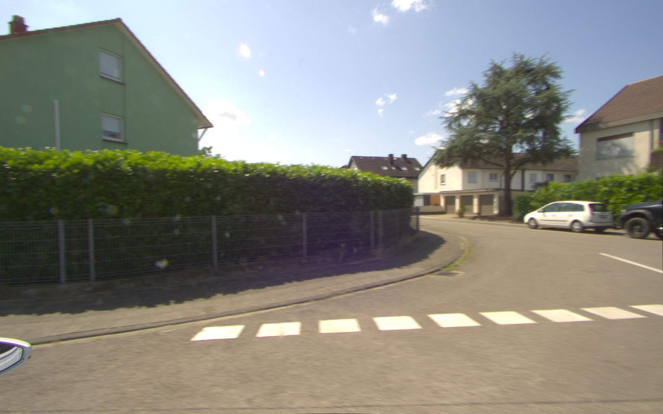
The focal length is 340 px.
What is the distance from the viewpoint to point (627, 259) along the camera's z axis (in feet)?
29.2

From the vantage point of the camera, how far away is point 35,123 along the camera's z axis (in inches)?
508

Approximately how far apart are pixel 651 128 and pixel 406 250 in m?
22.0

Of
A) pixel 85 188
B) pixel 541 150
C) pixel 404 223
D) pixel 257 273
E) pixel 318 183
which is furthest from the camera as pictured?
pixel 541 150

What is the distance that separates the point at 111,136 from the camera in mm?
16135

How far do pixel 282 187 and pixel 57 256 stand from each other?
4508 millimetres

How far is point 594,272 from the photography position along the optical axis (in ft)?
24.5

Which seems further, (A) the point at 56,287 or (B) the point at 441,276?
(B) the point at 441,276

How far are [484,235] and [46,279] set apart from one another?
16.2 meters

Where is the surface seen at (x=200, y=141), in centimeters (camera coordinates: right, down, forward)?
(-802, -422, 2063)

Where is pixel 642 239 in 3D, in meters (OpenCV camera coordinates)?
(12.73, 1.02, 13.92)

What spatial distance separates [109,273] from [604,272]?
10.2 meters

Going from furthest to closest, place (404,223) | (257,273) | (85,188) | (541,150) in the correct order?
(541,150)
(404,223)
(257,273)
(85,188)

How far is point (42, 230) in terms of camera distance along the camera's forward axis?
5872 millimetres

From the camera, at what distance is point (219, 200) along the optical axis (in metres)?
7.39

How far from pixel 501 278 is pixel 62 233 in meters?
8.34

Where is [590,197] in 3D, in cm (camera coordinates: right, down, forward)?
(1514, -89, 1985)

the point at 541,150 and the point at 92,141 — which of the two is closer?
the point at 92,141

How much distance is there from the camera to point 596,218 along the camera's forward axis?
16.7 m

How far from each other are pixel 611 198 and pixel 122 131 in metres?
25.8

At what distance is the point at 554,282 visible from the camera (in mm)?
6624

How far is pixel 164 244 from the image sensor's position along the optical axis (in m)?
6.89
